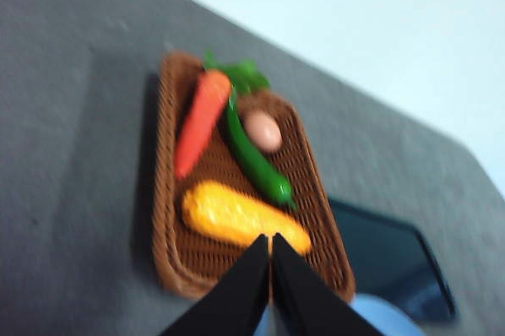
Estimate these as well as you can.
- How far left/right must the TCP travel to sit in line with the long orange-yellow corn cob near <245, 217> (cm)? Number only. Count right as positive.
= -2.4
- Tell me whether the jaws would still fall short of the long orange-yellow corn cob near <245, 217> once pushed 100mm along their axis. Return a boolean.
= True
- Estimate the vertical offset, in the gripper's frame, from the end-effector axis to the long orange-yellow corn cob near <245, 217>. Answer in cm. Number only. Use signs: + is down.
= 10.8
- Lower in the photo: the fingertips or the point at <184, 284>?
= The point at <184, 284>
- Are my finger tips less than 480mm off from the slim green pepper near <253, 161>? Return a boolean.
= True
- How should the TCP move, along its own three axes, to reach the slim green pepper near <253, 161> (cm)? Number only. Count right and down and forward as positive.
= [-2.1, 9.4, 30.4]
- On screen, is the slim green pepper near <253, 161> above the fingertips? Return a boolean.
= True
